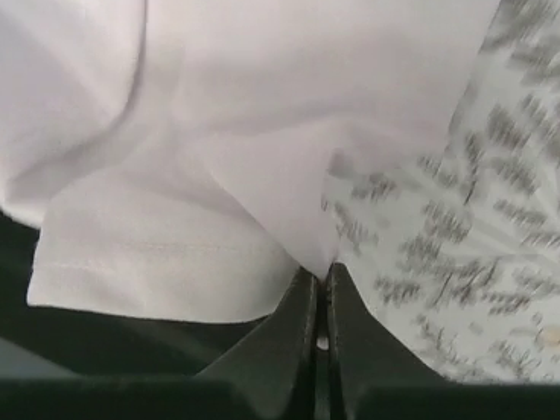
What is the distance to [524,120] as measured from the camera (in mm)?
178

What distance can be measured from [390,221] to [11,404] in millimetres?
190

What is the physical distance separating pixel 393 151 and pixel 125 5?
0.325ft

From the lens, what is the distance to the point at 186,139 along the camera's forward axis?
200mm

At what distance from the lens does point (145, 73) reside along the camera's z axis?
0.204 m

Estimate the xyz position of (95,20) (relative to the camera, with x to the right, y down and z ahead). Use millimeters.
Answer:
(-60, -62, 200)

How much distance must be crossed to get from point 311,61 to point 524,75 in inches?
2.54

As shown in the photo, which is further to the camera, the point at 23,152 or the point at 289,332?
the point at 23,152

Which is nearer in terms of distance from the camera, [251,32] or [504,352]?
[251,32]

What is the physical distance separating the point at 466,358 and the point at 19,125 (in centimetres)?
18.6

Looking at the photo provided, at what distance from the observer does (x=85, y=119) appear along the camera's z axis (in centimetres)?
20.3

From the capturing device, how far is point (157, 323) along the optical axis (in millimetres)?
294

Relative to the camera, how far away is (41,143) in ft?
0.640

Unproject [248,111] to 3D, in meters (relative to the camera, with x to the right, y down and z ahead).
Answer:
(-0.010, -0.032, 0.195)

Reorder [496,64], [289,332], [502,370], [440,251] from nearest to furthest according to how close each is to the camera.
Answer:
[289,332] < [496,64] < [440,251] < [502,370]

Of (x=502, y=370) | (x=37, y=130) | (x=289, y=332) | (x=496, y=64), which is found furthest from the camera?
(x=502, y=370)

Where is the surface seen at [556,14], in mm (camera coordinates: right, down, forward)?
(77, -54, 158)

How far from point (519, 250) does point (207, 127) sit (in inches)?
4.54

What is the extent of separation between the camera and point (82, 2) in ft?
0.652

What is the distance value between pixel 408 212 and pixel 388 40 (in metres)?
0.064

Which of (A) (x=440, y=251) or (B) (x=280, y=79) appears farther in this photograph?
(A) (x=440, y=251)

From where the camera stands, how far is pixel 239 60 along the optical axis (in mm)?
192

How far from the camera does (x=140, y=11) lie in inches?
7.71
